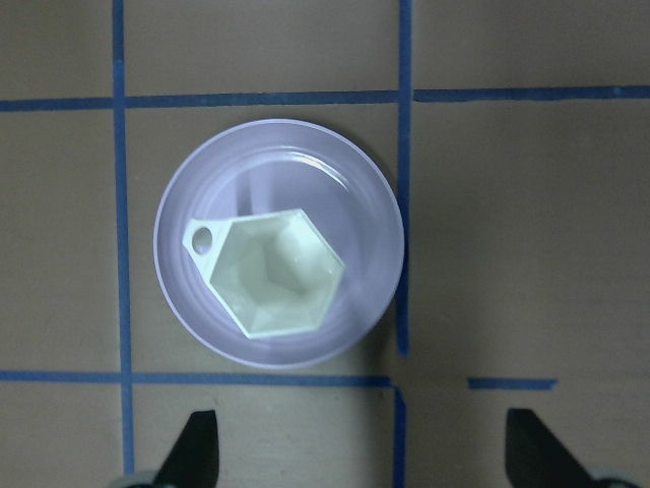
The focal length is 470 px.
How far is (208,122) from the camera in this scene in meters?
0.395

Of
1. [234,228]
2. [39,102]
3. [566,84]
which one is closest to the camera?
[234,228]

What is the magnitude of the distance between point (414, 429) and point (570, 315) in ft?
0.527

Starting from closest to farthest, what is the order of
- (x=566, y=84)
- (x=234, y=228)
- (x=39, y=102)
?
(x=234, y=228) < (x=566, y=84) < (x=39, y=102)

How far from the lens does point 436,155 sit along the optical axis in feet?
1.262

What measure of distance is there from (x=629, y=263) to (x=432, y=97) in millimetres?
210

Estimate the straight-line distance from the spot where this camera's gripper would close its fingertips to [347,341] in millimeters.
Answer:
220

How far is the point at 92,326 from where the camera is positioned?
0.413 m

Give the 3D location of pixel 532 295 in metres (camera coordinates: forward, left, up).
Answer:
(0.388, -0.168, -0.043)

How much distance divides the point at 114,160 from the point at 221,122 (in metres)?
0.099

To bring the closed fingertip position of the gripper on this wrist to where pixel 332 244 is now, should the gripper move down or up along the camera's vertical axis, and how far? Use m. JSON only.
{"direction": "up", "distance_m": 0.057}

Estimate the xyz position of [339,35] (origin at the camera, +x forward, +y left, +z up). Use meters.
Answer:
(0.383, -0.008, 0.170)

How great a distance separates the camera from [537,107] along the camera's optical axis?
1.240ft

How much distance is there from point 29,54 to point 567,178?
46.2 cm

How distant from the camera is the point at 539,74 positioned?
37.6cm

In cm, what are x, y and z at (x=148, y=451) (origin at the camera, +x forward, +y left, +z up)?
(41.7, 16.1, -18.6)

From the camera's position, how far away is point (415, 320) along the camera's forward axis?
395 mm

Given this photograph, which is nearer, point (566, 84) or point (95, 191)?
point (566, 84)

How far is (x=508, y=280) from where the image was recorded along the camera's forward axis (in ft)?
1.273

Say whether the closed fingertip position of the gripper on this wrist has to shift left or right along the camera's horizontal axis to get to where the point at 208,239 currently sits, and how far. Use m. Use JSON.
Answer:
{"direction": "left", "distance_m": 0.099}

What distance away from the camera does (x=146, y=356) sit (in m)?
0.412

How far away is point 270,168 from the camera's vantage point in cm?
38.8

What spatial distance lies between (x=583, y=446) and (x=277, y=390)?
26.2cm

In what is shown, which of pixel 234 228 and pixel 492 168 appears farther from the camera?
pixel 492 168

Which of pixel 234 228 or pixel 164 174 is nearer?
pixel 234 228

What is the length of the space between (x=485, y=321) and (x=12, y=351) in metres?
0.416

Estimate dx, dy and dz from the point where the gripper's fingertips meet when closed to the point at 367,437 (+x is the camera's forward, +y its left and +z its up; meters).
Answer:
(0.244, -0.021, -0.109)
